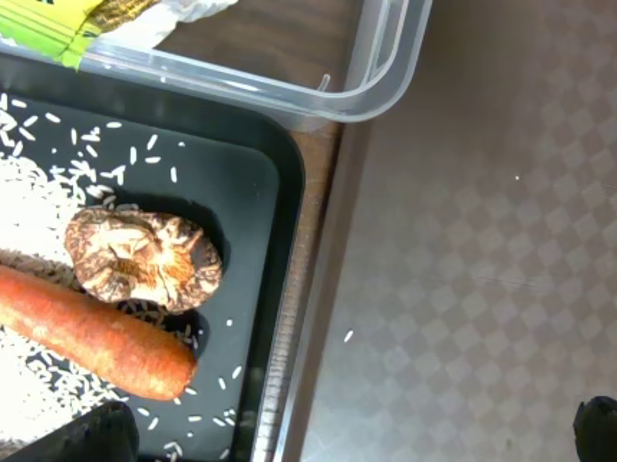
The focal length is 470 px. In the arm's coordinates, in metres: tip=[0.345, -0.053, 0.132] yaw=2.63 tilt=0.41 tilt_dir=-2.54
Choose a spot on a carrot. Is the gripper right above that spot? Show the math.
Carrot: at (40, 323)
Where the gripper would land: (303, 302)
Offset right in the picture ≈ -0.109 m
Offset up in the picture ≈ -0.002 m
Picture right, in the arm's axes = (cos(yaw), sin(yaw)) = (cos(2.63), sin(2.63)) = (-0.872, 0.490)
Picture up, in the arm's axes = (-sin(yaw), cos(yaw)) = (-0.490, -0.872)
Move = offset right × picture right + offset up × picture up = -0.109 × (-0.872, 0.490) + (-0.002) × (-0.490, -0.872) = (0.096, -0.052) m
New position = tip + move = (0.345, -0.053) + (0.096, -0.052) = (0.441, -0.105) m
Length of the move = √(0.096² + (-0.052)²) = 0.109 m
Lined up (within 0.02 m)? 0.109 ≥ 0.02, so no
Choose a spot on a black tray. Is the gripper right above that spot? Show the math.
Black tray: at (271, 188)
Where the gripper would land: (303, 302)
Offset right in the picture ≈ -0.015 m
Offset up in the picture ≈ 0.056 m
Picture right, in the arm's axes = (cos(yaw), sin(yaw)) = (cos(2.63), sin(2.63)) = (-0.872, 0.490)
Picture up, in the arm's axes = (-sin(yaw), cos(yaw)) = (-0.490, -0.872)
Move = offset right × picture right + offset up × picture up = -0.015 × (-0.872, 0.490) + 0.056 × (-0.490, -0.872) = (-0.014, -0.056) m
New position = tip + move = (0.345, -0.053) + (-0.014, -0.056) = (0.331, -0.109) m
Length of the move = √((-0.014)² + (-0.056)²) = 0.058 m
Lined up (within 0.02 m)? 0.058 ≥ 0.02, so no
